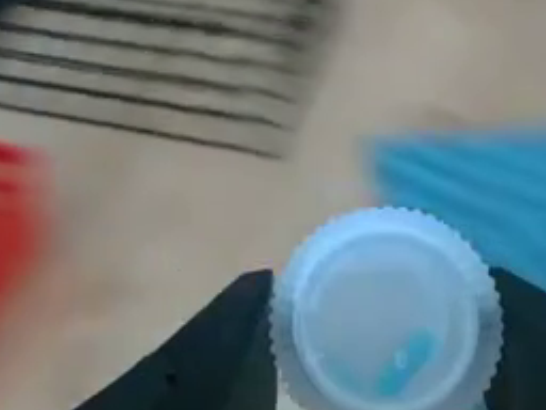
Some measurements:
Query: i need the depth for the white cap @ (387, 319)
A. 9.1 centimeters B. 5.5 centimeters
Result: A
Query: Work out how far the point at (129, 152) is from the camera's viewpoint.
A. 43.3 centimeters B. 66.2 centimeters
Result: A
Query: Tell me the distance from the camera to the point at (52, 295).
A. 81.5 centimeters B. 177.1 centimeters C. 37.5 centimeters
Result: C
